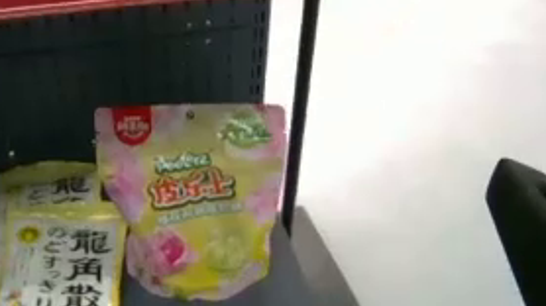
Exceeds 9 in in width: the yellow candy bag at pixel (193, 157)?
No
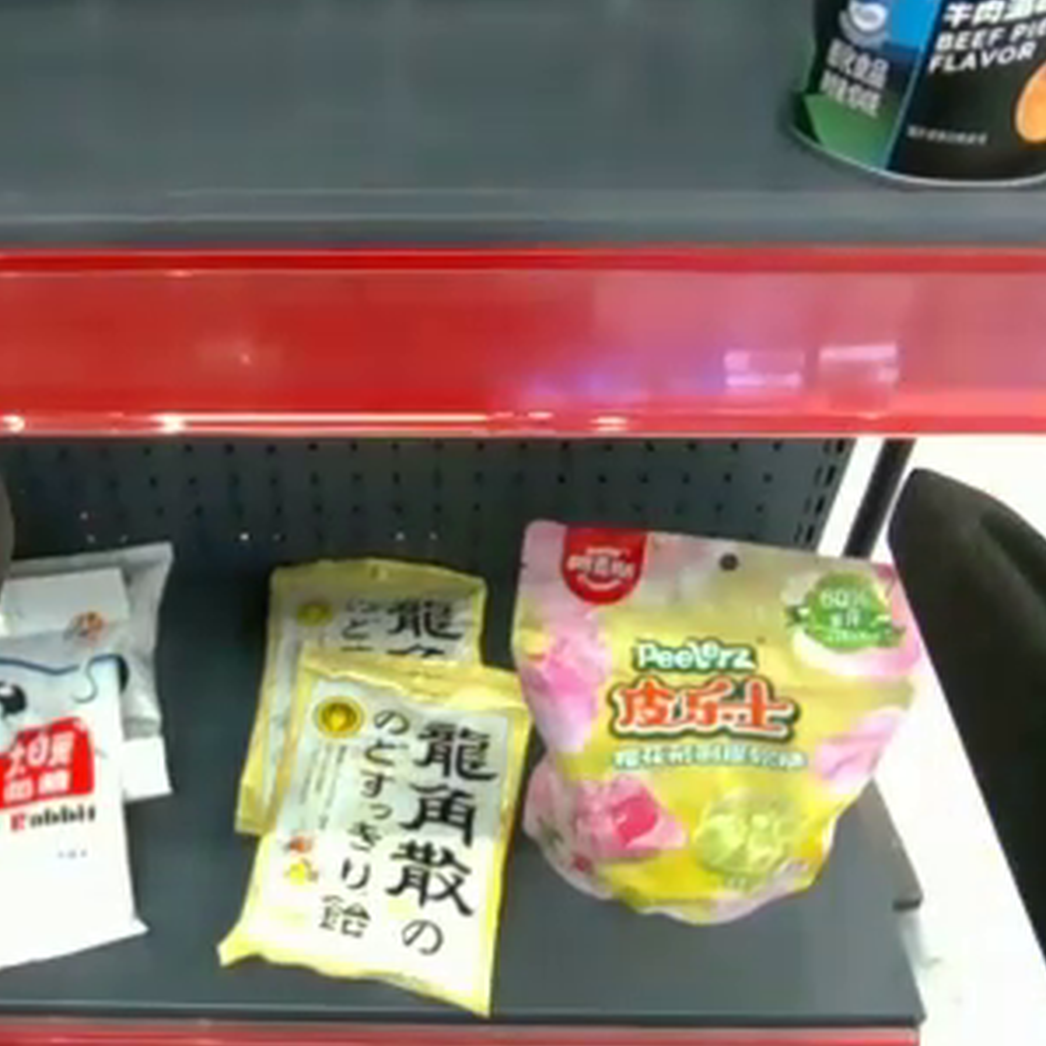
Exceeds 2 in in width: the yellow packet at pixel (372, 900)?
Yes
